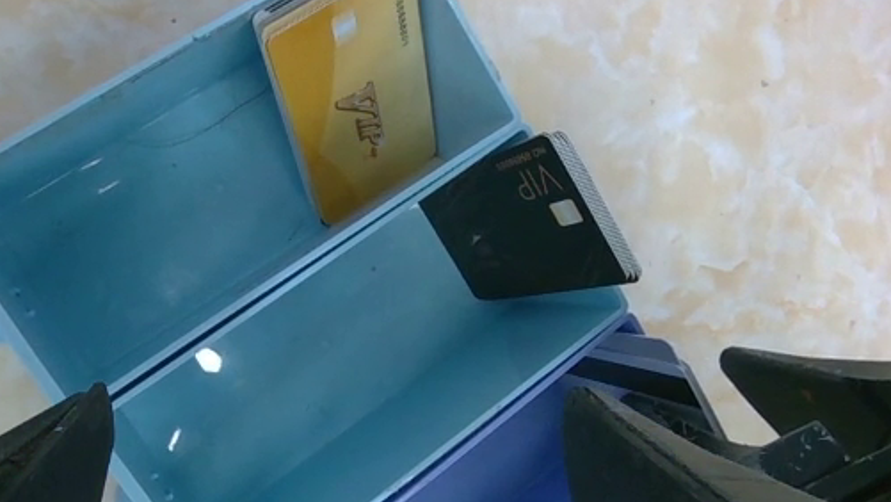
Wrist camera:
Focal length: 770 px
Operator: By how much, and which way, is the yellow-gold card at (345, 54) off to the side of the gripper (cm)? Return JSON. Count right as positive.
Robot: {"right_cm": 0.3}
Operator: Check: the black card at (518, 214) lies to the left of the end effector? Return JSON.
Robot: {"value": false}
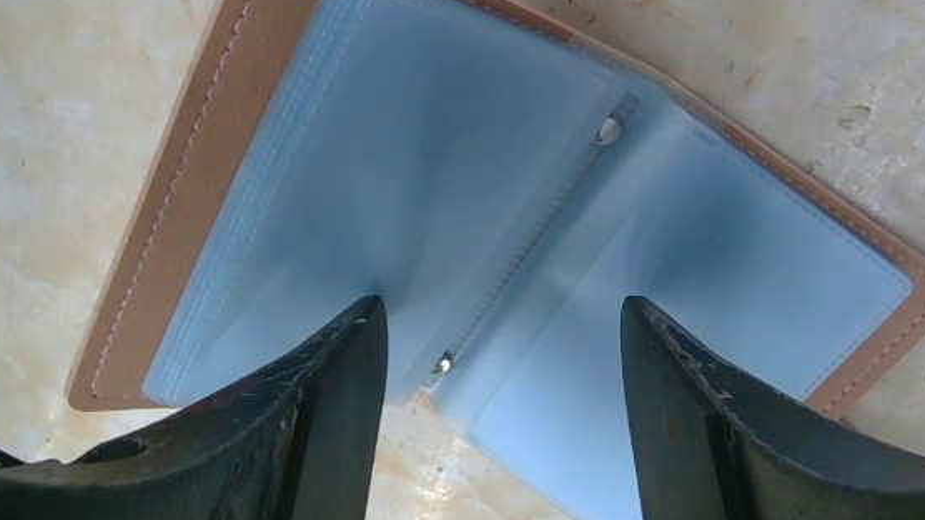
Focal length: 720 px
Operator: By how much, and which way, is the wallet off to the side of the gripper (cm)? Return JSON. Positive means right.
Robot: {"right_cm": -1.3}
